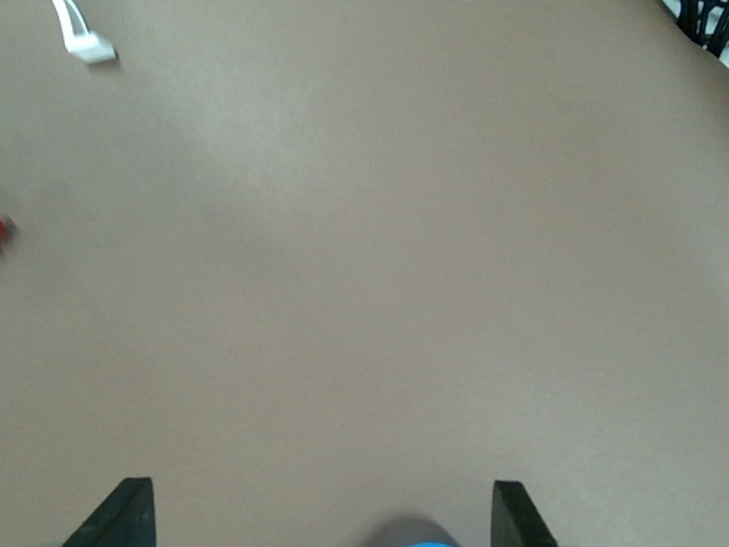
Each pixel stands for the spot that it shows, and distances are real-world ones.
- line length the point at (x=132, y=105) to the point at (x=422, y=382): 306 millimetres
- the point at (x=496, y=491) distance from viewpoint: 144 millimetres
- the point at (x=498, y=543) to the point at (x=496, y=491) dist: 13 millimetres
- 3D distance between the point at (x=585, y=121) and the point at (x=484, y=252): 125 millimetres
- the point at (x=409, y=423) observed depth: 425 millimetres
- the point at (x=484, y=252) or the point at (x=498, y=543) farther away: The point at (x=484, y=252)
